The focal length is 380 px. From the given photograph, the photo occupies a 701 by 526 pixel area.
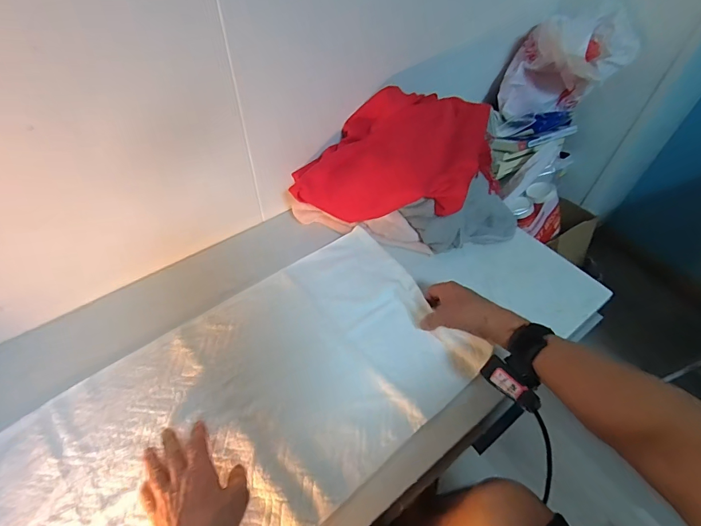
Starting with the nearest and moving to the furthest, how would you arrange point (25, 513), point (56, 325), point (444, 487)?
point (25, 513)
point (56, 325)
point (444, 487)

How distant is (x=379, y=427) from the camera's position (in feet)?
1.60

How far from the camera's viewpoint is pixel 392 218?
661 mm

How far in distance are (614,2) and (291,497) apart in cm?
100.3

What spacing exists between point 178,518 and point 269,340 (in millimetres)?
244

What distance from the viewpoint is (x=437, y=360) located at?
0.54m

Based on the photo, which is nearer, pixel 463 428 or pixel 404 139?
pixel 463 428

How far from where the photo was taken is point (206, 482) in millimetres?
384

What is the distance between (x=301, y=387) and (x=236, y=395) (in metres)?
0.09

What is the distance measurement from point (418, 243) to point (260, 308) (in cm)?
29.5

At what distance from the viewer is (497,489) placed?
1.472 ft

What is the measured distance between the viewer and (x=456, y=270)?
0.67m

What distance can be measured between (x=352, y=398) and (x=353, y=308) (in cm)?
14.6

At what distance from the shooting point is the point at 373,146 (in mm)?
612

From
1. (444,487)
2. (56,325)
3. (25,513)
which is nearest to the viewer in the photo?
(25,513)

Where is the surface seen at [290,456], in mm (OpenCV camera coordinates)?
(-73, 237, 462)

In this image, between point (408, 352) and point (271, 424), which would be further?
point (408, 352)

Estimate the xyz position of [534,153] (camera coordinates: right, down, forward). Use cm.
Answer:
(39.4, -23.4, 80.9)

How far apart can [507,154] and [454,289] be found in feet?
1.44

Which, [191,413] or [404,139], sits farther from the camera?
[404,139]

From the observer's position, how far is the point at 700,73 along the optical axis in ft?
2.91

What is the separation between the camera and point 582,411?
14.42 inches

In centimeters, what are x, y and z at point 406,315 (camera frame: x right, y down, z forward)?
(8.8, 8.2, 58.8)
